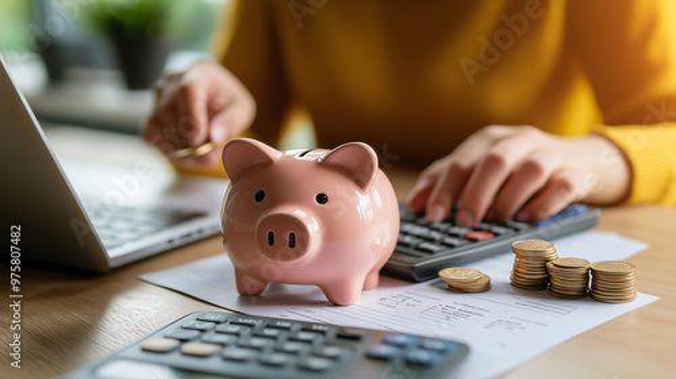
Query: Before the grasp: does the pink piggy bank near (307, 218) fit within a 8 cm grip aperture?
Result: no
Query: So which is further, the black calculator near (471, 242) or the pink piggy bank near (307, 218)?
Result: the black calculator
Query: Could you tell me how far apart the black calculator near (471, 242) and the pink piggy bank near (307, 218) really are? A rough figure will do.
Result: around 0.16 m
